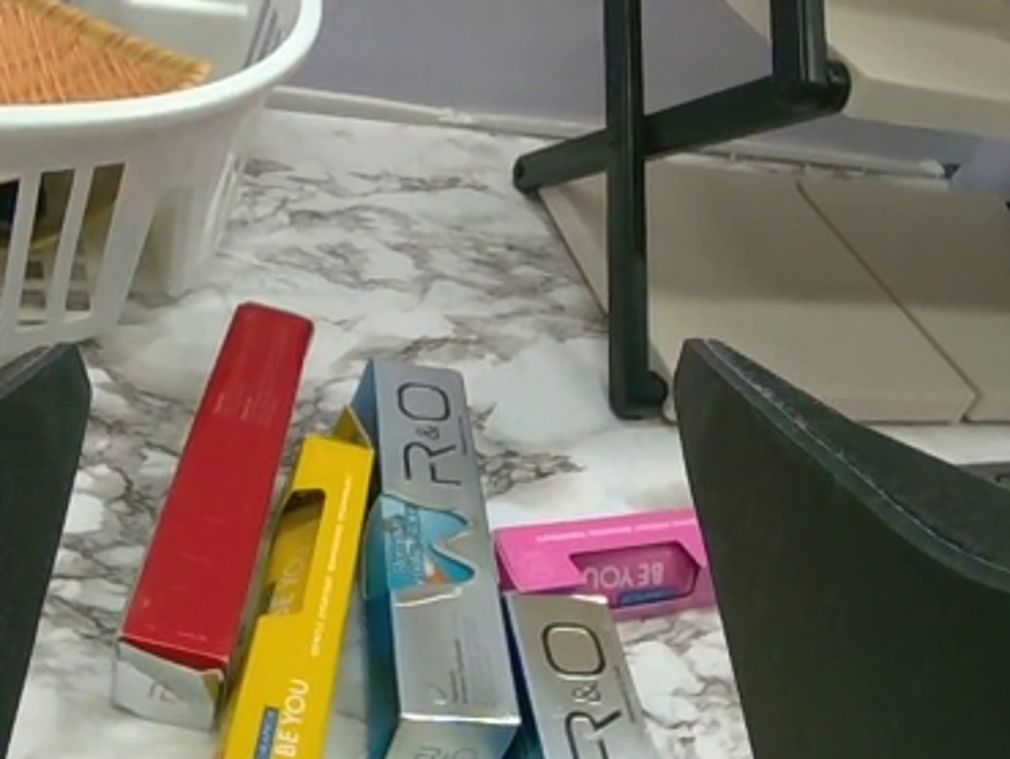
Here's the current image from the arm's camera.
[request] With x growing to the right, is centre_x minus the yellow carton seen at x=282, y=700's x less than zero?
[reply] no
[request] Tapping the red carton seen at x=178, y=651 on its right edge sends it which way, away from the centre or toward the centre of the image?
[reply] away from the centre
